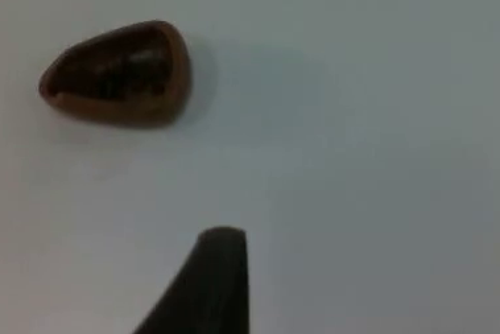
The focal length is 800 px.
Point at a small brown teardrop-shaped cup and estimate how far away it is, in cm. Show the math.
Location: (125, 75)
Endpoints: (44, 73), (189, 73)
Size in the image = 189 - 44 = 145 px
Real size ≈ 9.2 cm
Depth = focal length × real size / size in the image = 800 × 9.2 / 145 = 50.8 cm
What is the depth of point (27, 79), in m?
0.535
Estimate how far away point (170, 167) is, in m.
0.482
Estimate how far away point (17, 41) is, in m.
0.557
